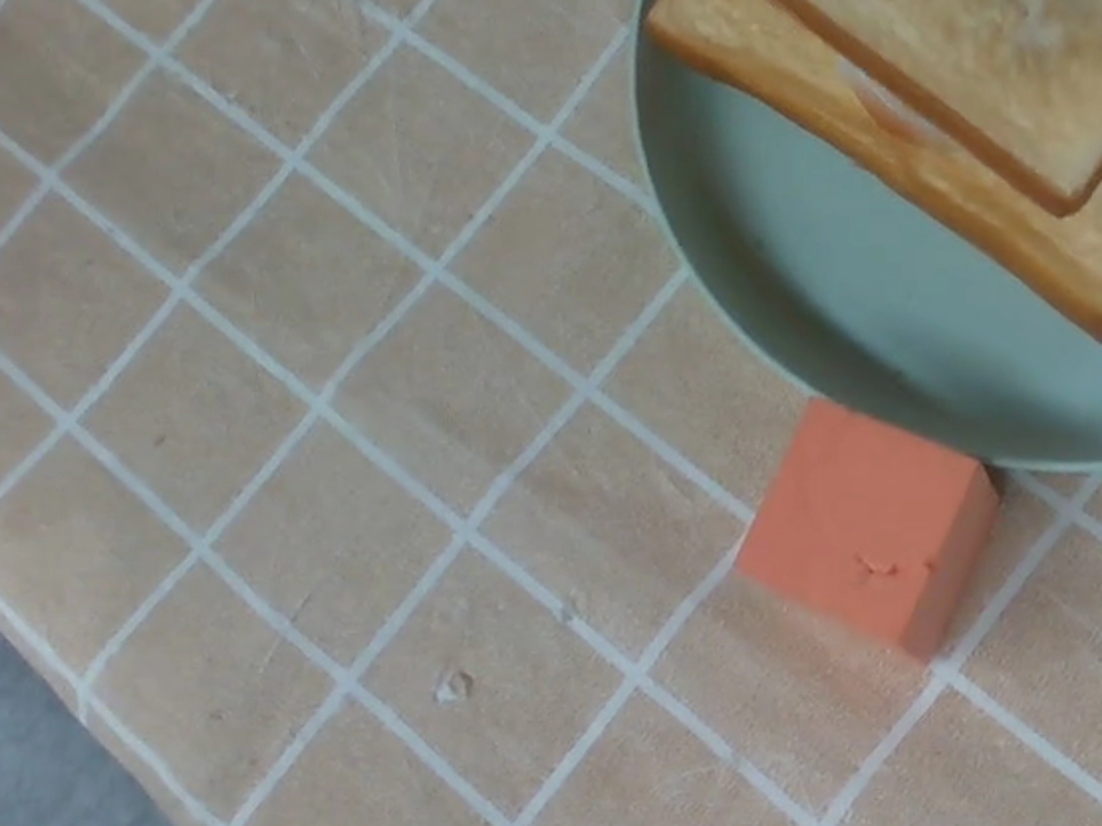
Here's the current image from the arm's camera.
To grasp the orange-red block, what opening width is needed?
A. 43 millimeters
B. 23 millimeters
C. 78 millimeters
A.
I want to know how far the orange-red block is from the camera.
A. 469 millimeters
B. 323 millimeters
B.
